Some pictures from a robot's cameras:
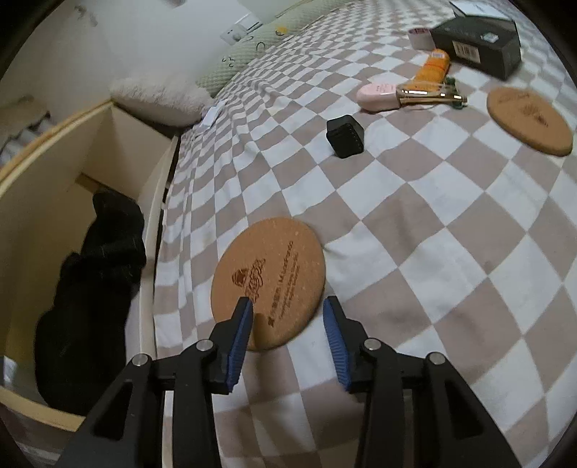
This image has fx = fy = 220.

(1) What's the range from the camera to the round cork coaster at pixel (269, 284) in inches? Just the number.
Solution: 5.3
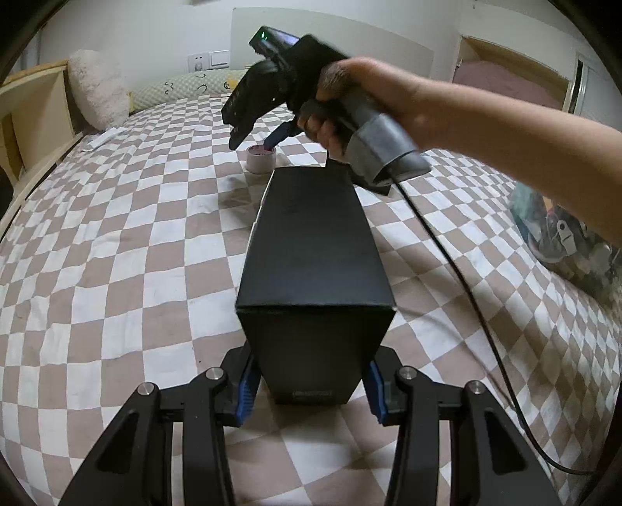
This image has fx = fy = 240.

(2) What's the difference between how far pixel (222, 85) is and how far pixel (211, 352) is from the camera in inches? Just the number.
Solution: 19.7
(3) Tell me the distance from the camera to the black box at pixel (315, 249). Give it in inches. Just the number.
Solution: 2.9
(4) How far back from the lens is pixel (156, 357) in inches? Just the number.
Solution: 5.1
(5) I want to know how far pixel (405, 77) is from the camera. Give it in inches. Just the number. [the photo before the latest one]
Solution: 6.6
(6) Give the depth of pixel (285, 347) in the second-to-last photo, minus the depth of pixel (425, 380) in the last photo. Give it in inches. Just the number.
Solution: 2.1
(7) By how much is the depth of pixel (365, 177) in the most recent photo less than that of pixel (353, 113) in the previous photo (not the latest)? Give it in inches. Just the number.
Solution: 1.3
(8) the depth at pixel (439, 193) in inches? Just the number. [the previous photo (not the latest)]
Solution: 4.2
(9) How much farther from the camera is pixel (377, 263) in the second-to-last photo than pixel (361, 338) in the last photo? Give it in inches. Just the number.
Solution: 1.8
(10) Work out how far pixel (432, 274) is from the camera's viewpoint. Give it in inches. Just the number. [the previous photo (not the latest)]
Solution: 3.7
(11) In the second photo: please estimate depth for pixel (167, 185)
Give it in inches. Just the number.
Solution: 10.5
